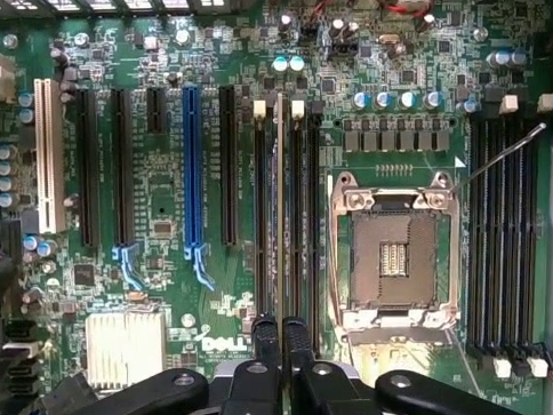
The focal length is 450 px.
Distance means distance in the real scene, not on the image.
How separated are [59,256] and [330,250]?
6.29 inches

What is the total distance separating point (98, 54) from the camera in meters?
0.25

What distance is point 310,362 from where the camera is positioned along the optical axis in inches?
4.68

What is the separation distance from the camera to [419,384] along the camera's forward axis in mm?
104

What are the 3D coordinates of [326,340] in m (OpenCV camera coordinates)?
(0.029, 0.078, 0.268)

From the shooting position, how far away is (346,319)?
265 mm

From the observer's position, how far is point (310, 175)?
0.853 ft

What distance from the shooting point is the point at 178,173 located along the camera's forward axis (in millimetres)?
259

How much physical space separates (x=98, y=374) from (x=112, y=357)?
1.3 centimetres

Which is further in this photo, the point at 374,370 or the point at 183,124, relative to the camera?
the point at 374,370

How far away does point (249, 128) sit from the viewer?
259 mm

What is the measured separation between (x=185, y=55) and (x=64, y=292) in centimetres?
15.7

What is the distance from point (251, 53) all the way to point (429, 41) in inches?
4.00

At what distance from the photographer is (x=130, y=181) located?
25.4 cm

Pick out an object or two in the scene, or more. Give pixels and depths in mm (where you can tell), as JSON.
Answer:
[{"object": "green motherboard", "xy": [162, 220], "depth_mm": 260}, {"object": "empty processor socket", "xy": [392, 258], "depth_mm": 268}, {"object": "ram", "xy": [278, 209]}]

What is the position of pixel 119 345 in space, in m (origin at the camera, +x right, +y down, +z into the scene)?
(-0.091, 0.080, 0.255)
